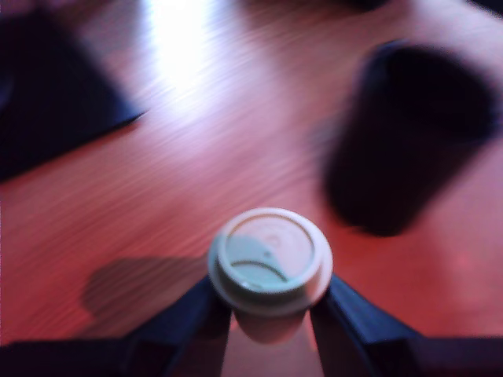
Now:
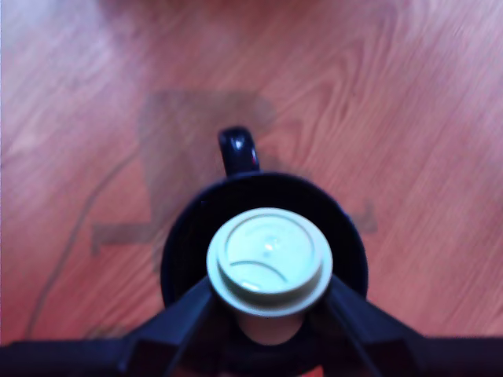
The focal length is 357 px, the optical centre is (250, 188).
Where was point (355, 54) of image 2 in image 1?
hidden
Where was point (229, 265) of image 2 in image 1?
moved
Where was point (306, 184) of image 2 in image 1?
[444, 60]
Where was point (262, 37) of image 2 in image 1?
[355, 56]
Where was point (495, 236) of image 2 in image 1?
out of view
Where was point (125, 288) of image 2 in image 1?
[257, 185]
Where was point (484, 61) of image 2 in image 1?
out of view
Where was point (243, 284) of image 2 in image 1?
moved
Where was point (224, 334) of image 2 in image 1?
on the gripper
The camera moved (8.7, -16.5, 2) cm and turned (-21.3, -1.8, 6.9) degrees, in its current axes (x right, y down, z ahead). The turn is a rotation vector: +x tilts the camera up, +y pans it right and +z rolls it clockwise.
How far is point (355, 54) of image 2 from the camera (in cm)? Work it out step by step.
In image 1: hidden, so can't triangulate
Depth by eye ≈ 27.7 cm
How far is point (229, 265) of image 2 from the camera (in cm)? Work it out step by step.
In image 1: it moved, so can't triangulate
Depth by eye ≈ 9.2 cm
